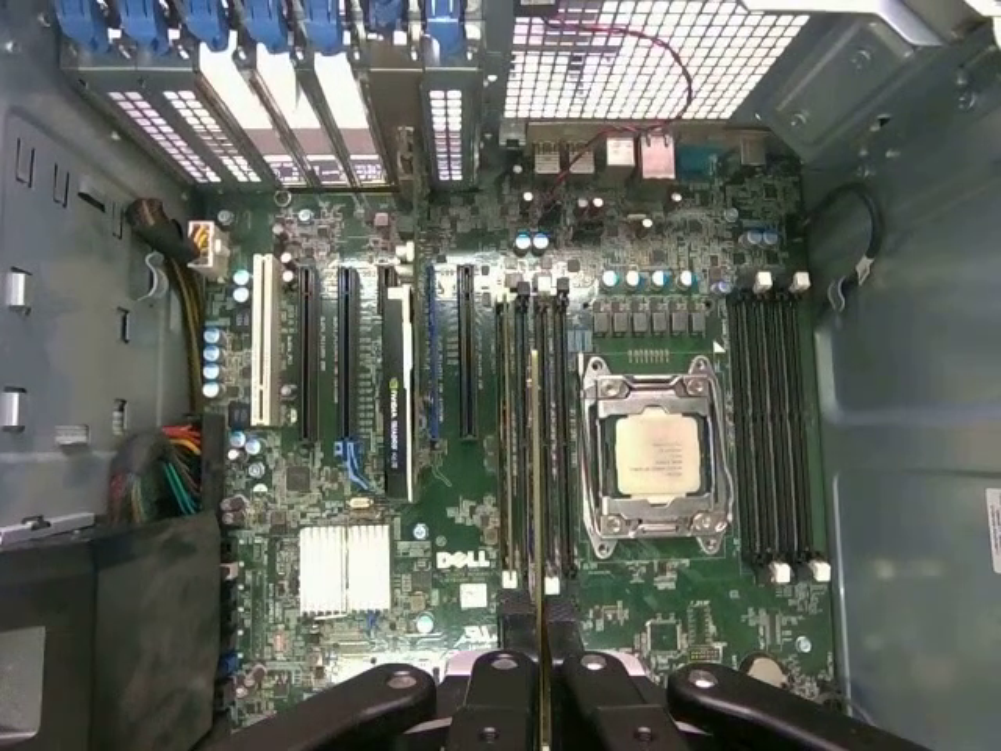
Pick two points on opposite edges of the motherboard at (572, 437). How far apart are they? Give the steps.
Actual size ≈ 30.2 cm
Edges: (229, 457), (815, 423)
Apparent size = √((815 − 229)² + (457 − 423)²) = 587 px
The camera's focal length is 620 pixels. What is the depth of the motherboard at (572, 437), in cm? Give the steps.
Depth = focal length × actual size / apparent size = 620 × 30.2 / 587 = 31.9 cm
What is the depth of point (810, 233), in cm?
33.1
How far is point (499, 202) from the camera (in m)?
0.332
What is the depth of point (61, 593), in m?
0.186
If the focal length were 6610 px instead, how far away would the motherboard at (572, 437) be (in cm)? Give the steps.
Depth = focal length × actual size / apparent size = 6610 × 30.2 / 587 = 340.1 cm
